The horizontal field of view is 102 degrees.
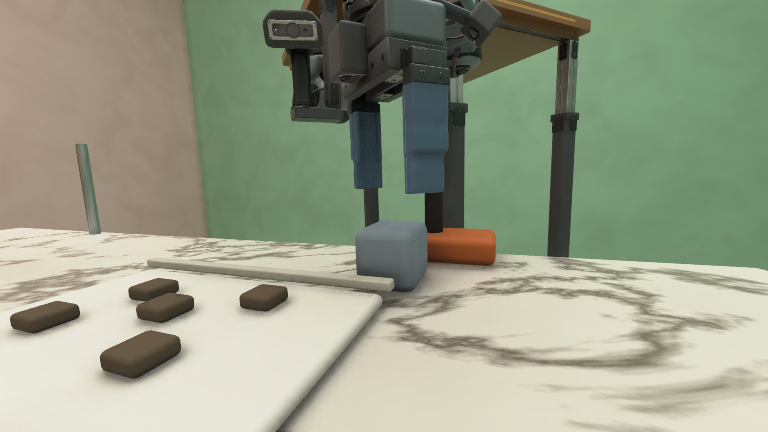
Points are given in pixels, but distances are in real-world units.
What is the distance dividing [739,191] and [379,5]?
10.370 feet

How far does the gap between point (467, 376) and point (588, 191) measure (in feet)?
9.272

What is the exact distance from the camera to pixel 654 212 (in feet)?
7.691

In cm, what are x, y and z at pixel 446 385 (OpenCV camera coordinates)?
(2.8, 7.5, 13.8)

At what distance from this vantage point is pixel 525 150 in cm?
257.6

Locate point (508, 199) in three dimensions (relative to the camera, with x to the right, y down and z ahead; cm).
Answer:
(107.1, -14.2, 267.2)

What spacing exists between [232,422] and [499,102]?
286.9 cm

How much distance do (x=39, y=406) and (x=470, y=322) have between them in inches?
7.89

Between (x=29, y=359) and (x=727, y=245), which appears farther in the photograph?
(x=727, y=245)

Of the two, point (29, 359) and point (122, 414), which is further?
point (29, 359)

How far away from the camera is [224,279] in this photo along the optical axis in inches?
10.22

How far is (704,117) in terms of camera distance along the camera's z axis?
85.58 inches

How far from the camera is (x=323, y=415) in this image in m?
0.123

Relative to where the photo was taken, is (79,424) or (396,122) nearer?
(79,424)

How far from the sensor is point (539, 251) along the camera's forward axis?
2648 millimetres

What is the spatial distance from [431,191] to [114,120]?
3.823m

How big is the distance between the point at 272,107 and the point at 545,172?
2.756 metres

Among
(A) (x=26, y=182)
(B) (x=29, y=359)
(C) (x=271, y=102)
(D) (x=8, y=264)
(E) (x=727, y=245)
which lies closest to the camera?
(B) (x=29, y=359)

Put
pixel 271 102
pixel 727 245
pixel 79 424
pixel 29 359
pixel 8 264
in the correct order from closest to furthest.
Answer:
pixel 79 424 < pixel 29 359 < pixel 8 264 < pixel 727 245 < pixel 271 102

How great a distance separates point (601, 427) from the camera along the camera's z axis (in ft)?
0.371

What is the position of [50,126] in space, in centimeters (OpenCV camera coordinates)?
(-268.1, -72.0, 249.8)

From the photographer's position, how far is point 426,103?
0.680ft

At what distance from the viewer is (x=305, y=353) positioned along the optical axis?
0.486 ft
